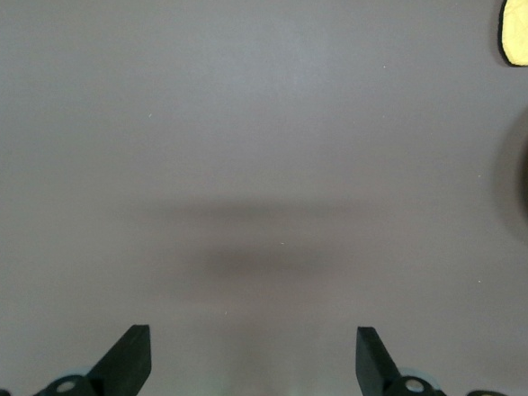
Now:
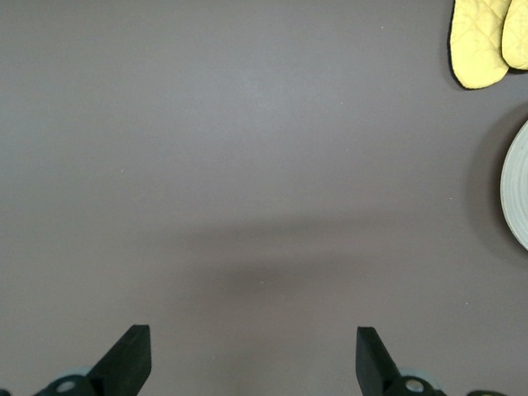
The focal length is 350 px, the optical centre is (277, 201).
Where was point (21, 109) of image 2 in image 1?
[49, 40]
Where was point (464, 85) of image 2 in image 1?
[510, 61]
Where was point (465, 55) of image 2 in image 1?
[517, 28]
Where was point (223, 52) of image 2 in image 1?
[269, 0]
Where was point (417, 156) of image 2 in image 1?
[453, 129]
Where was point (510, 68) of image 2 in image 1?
out of view
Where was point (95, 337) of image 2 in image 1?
[111, 284]
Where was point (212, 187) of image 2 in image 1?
[244, 142]
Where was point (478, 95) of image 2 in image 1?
[522, 73]
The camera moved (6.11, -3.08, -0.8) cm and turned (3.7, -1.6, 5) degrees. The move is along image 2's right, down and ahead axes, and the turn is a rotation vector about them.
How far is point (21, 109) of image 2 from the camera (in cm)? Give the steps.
Match in image 1: (49, 40)
Lens distortion: small
Without the rotation = (49, 40) rotated by (-3.7, 1.6, -5) degrees = (57, 88)
Parallax in x = 57 - 21 = 36 px
Pixels from centre = 57 - 277 = -220 px
Depth = (focal length * move right - pixels from centre * move ahead) / parallax = (350 * 6.11 - (-220) * (-0.8)) / 36 = (2138.5 - 176) / 36 = 1962.5 / 36 = 54.5 cm
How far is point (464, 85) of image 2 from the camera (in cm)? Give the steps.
Match in image 1: (510, 61)
Lens distortion: small
Without the rotation = (510, 61) rotated by (-3.7, 1.6, -5) degrees = (506, 64)
Parallax in x = 506 - 464 = 42 px
Pixels from centre = 506 - 277 = 229 px
Depth = (focal length * move right - pixels from centre * move ahead) / parallax = (350 * 6.11 - 229 * (-0.8)) / 42 = (2138.5 - (-183.2)) / 42 = 2321.7 / 42 = 55.3 cm
